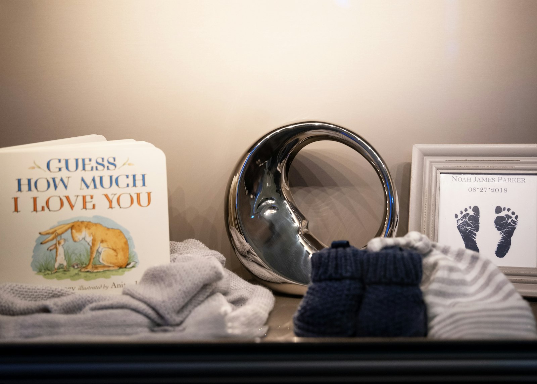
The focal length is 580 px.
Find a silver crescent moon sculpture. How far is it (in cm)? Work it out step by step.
Location: (276, 207)
Edge pixels: (247, 268), (338, 126)
Size in the image = √((338 − 247)² + (268 − 126)²) = 169 px
Physical size ≈ 19.5 cm
Distance = focal length × physical size / size in the image = 580 × 19.5 / 169 = 66.9 cm
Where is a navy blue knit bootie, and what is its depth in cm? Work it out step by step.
Location: (331, 294)
Edge pixels: (319, 336), (346, 241)
Size in the image = √((346 − 319)² + (336 − 241)²) = 99 px
Physical size ≈ 8.2 cm
Distance = focal length × physical size / size in the image = 580 × 8.2 / 99 = 48.0 cm
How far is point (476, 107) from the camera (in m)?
0.738
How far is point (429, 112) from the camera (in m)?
0.741
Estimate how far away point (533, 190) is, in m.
0.664
